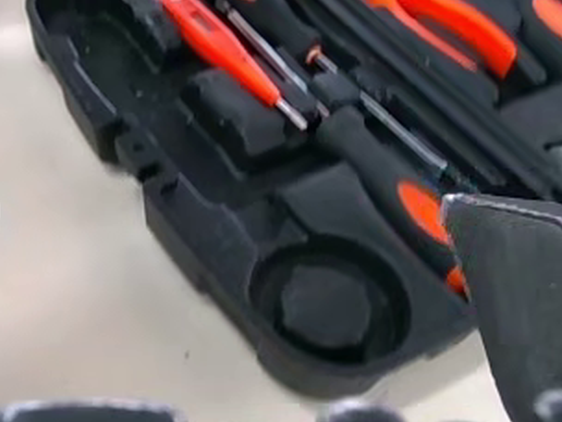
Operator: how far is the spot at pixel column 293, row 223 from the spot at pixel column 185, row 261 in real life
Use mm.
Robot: 45 mm.
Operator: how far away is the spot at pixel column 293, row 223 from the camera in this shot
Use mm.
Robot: 287 mm.
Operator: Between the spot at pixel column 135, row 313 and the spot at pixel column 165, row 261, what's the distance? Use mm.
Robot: 26 mm.
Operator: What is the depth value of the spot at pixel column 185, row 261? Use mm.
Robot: 274 mm.
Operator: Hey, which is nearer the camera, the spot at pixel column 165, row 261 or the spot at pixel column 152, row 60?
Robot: The spot at pixel column 165, row 261.
